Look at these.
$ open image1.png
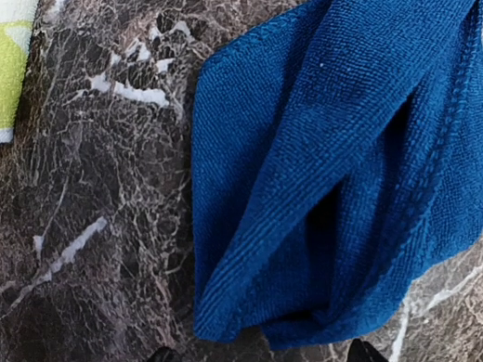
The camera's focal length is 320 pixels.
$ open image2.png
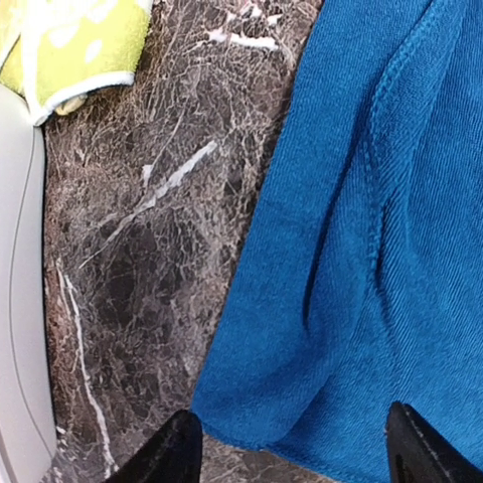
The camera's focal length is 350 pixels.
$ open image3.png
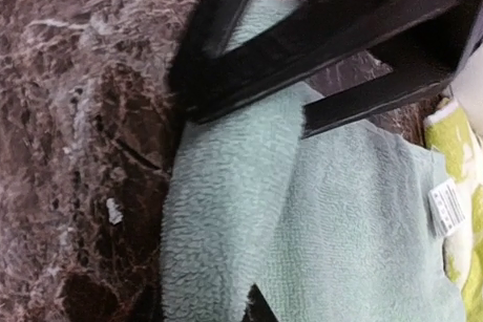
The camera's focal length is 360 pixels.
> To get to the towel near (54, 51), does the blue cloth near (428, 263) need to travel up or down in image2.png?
Up
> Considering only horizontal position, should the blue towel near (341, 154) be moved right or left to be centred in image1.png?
Left
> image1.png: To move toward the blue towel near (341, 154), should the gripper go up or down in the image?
Up
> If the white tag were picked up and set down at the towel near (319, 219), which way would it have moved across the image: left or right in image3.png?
Left
